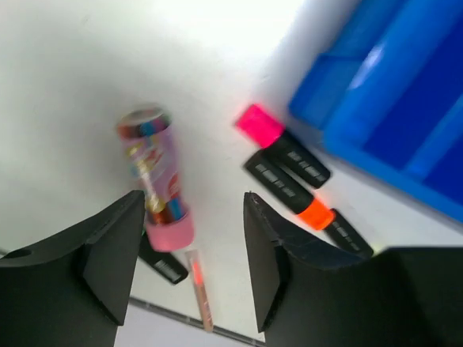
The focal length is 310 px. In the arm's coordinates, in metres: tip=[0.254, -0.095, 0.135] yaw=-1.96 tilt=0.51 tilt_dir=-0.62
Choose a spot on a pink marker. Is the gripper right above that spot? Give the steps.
Pink marker: at (262, 126)
Spot straight below the gripper: (180, 125)
Offset right in the picture: about 0.068 m
Offset up in the picture: about 0.001 m
Picture right, in the arm's axes = (cos(yaw), sin(yaw)) = (cos(-1.96), sin(-1.96)) = (-0.379, -0.925)
Picture up, in the arm's axes = (-sin(yaw), cos(yaw)) = (0.925, -0.379)
Move = offset right * picture right + offset up * picture up = 0.068 * (-0.379, -0.925) + 0.001 * (0.925, -0.379) = (-0.025, -0.063) m
New position = tip + move = (0.254, -0.095) + (-0.025, -0.063) = (0.229, -0.158) m
Length of the move = sqrt((-0.025)^2 + (-0.063)^2) = 0.068 m
Lined up (within 0.02 m)? 0.068 >= 0.02, so no
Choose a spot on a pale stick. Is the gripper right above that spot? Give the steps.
Pale stick: at (200, 287)
Spot straight below the gripper: (180, 125)
Offset right in the picture: about 0.017 m
Offset up in the picture: about -0.184 m
Picture right, in the arm's axes = (cos(yaw), sin(yaw)) = (cos(-1.96), sin(-1.96)) = (-0.379, -0.925)
Picture up, in the arm's axes = (-sin(yaw), cos(yaw)) = (0.925, -0.379)
Move = offset right * picture right + offset up * picture up = 0.017 * (-0.379, -0.925) + (-0.184) * (0.925, -0.379) = (-0.177, 0.054) m
New position = tip + move = (0.254, -0.095) + (-0.177, 0.054) = (0.077, -0.041) m
Length of the move = sqrt((-0.177)^2 + 0.054^2) = 0.185 m
Lined up (within 0.02 m)? 0.185 >= 0.02, so no
